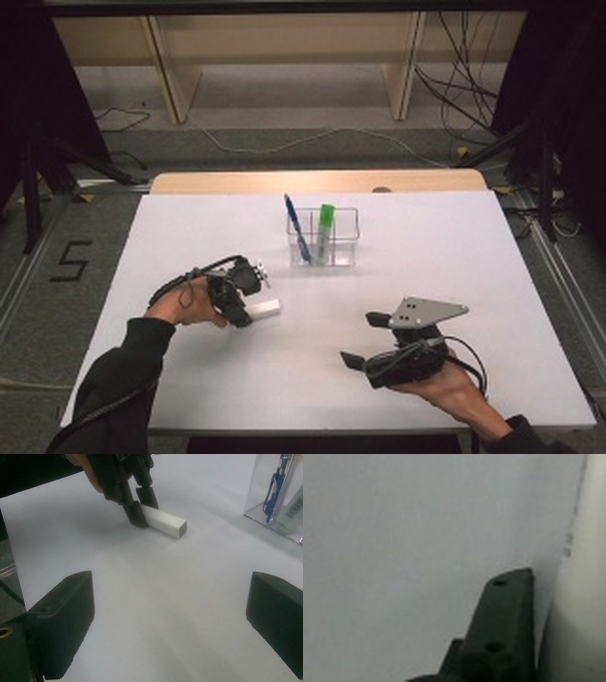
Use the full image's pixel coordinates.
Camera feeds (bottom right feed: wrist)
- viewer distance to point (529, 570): 108 millimetres
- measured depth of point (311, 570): 125 millimetres
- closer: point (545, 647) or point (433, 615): point (545, 647)
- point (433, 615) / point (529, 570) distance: 25 millimetres
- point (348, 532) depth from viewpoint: 122 millimetres
